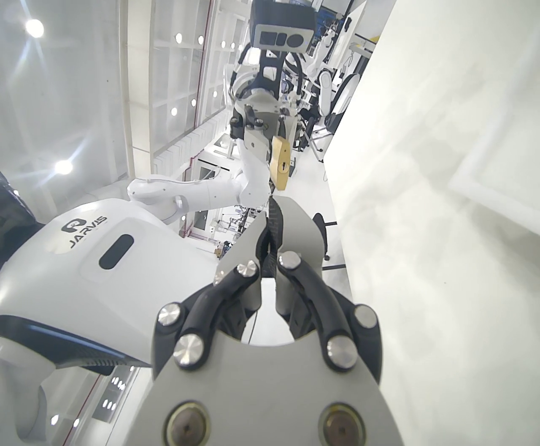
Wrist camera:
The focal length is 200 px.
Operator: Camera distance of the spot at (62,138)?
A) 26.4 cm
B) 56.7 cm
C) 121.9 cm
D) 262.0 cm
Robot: D)
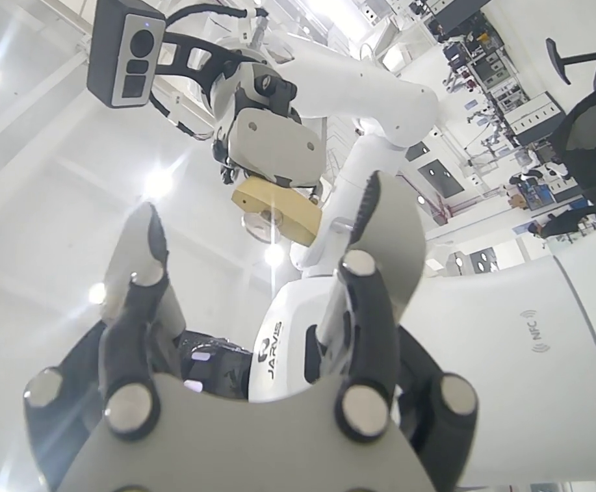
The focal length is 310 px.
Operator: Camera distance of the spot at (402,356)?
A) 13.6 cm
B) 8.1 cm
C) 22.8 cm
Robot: B)
